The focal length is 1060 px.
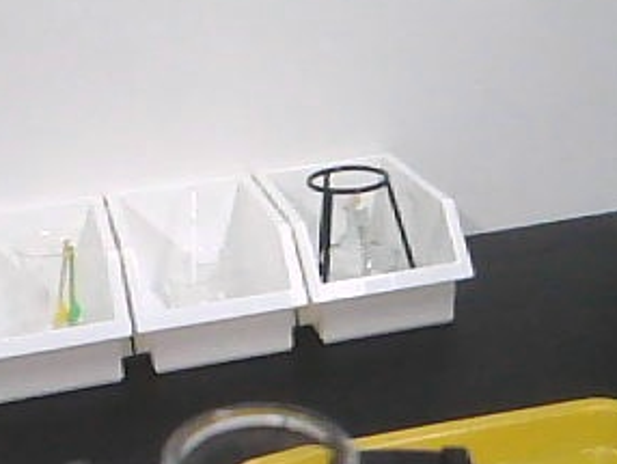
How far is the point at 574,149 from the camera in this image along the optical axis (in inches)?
49.40

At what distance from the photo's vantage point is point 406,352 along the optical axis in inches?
38.38

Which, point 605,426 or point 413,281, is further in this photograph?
point 413,281

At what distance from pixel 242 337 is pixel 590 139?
0.520 metres

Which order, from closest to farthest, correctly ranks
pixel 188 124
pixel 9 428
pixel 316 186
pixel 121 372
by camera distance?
pixel 9 428 < pixel 121 372 < pixel 316 186 < pixel 188 124

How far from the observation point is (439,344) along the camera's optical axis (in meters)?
0.991

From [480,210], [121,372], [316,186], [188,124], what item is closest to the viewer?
[121,372]

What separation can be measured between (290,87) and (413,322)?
294 millimetres

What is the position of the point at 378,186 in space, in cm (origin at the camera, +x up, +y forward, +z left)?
(4.3, 103.2, -6.8)

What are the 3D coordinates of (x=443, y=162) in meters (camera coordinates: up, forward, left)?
(0.077, 1.214, -0.152)

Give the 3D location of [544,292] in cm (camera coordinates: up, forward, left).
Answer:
(-6.1, 108.2, -23.7)

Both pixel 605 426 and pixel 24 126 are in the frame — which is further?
pixel 24 126

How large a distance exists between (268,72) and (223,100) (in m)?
0.056

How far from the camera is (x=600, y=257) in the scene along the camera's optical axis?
45.66 inches

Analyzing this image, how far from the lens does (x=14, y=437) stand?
87.6cm

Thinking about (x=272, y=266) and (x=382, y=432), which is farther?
(x=272, y=266)

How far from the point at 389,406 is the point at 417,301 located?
0.148 m

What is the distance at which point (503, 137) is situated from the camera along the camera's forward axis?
1225 mm

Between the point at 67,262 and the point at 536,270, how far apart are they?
489 mm

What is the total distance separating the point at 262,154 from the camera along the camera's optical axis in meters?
1.151

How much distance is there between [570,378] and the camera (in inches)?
35.89

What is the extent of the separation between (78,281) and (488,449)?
441mm

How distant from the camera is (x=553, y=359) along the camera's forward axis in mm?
948
